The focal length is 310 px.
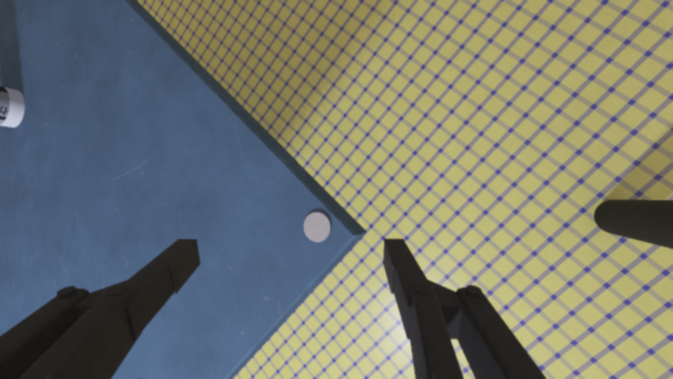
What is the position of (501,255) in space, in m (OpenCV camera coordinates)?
(0.476, 0.190, 0.893)

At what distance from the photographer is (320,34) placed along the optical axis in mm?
1134

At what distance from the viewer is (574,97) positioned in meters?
0.834

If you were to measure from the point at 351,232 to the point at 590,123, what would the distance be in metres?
0.907

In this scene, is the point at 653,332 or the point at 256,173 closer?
the point at 256,173

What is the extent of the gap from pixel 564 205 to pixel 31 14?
114.9 cm

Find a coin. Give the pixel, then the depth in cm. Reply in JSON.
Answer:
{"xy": [317, 226], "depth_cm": 24.5}

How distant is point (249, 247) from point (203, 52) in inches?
53.47

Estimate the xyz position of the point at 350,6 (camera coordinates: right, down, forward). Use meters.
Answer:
(0.050, -0.644, 1.090)

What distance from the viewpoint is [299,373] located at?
1.135 meters

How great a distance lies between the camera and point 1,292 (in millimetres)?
432

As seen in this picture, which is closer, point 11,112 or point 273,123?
point 11,112

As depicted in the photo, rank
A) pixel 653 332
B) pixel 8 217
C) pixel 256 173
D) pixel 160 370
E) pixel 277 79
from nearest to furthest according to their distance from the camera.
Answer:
pixel 256 173 < pixel 160 370 < pixel 8 217 < pixel 653 332 < pixel 277 79

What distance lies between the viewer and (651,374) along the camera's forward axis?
76.2cm

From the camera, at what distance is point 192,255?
13.0 centimetres

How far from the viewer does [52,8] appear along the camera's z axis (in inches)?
15.74

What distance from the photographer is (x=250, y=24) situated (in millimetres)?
1256

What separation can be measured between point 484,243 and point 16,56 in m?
1.063
